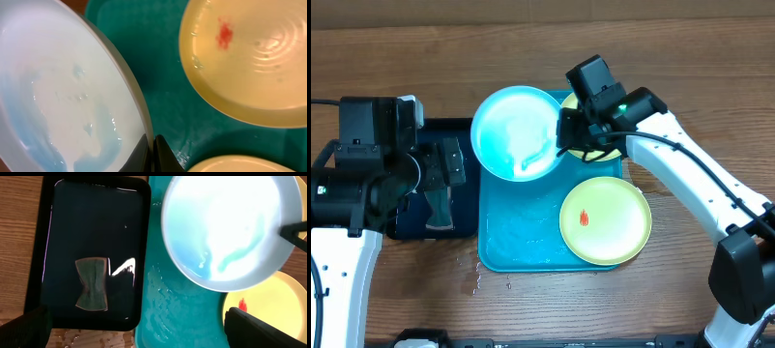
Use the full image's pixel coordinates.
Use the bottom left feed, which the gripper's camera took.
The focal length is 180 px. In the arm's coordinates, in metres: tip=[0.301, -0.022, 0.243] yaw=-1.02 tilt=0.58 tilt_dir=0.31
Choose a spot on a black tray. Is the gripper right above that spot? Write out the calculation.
Black tray: at (94, 224)
Going straight down, the gripper lands at: (117, 282)
Error right in the picture ≈ -0.046 m
Error up in the picture ≈ 0.108 m
Picture right, in the arm's axes = (cos(yaw), sin(yaw)) = (cos(-1.02), sin(-1.02)) = (0.523, -0.852)
Picture up, in the arm's axes = (-sin(yaw), cos(yaw)) = (0.852, 0.523)
Move = error right · picture right + error up · picture up = -0.046 · (0.523, -0.852) + 0.108 · (0.852, 0.523) = (0.068, 0.096) m
Goal = tip + move = (0.301, -0.022) + (0.068, 0.096) = (0.369, 0.074) m
Length of the move = √(0.068² + 0.096²) = 0.118 m
Lined up (within 0.02 m)? 0.118 ≥ 0.02, so no
